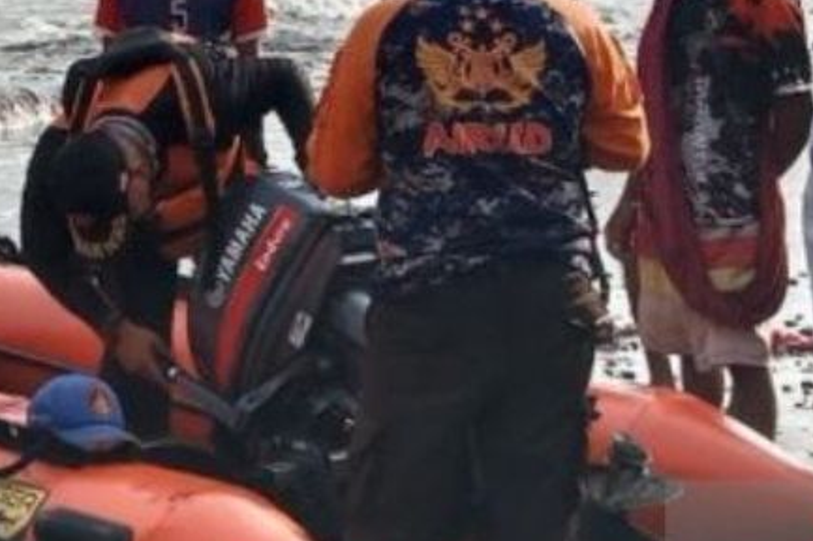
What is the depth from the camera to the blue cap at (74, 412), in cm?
459.0
